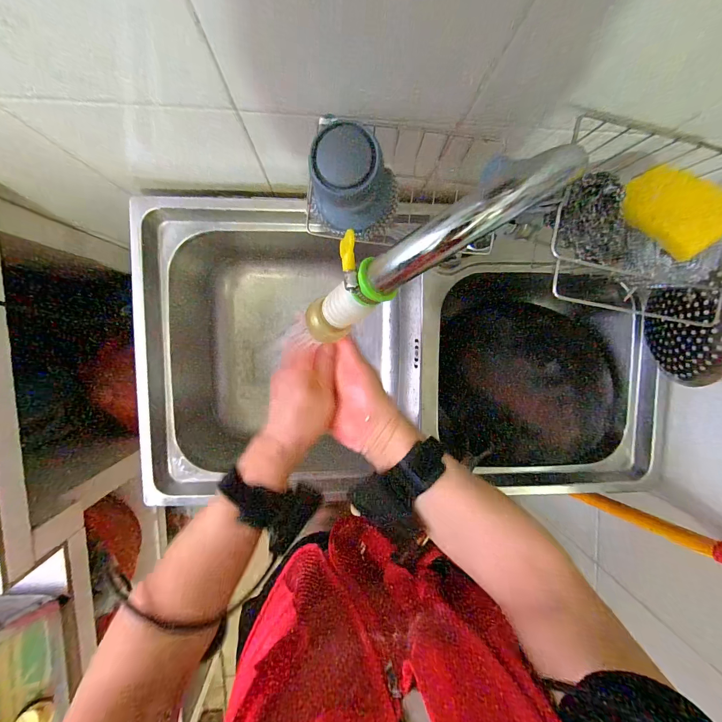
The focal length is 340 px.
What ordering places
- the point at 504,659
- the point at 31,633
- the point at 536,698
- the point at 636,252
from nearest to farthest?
the point at 536,698
the point at 504,659
the point at 636,252
the point at 31,633

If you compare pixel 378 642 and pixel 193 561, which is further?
pixel 378 642

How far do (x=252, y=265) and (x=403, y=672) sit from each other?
59.0 centimetres

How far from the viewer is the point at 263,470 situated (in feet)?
1.017

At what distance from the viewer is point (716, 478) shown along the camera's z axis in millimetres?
493

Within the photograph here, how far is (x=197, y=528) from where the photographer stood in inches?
11.58

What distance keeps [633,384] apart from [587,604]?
40.8 centimetres

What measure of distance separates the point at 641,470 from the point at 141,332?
75.9 centimetres

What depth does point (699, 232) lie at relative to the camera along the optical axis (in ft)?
0.964

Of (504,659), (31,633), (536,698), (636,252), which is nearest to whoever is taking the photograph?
(536,698)

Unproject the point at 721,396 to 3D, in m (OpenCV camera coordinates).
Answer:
(0.508, 0.049, 0.483)

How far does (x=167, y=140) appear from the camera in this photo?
0.448 m

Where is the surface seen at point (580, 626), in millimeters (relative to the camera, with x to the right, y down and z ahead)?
(162, 197, 253)

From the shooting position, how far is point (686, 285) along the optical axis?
316 mm

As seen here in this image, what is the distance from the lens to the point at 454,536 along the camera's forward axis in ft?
1.032

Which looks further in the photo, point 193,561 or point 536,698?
point 193,561

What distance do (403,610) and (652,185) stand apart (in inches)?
19.18

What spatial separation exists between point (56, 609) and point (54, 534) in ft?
0.343

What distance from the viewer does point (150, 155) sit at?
44.6cm

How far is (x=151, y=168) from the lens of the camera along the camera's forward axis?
453mm

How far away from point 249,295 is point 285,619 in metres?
0.486

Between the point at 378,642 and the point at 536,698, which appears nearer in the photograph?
the point at 536,698

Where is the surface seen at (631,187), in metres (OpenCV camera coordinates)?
(0.260, -0.167, 0.329)
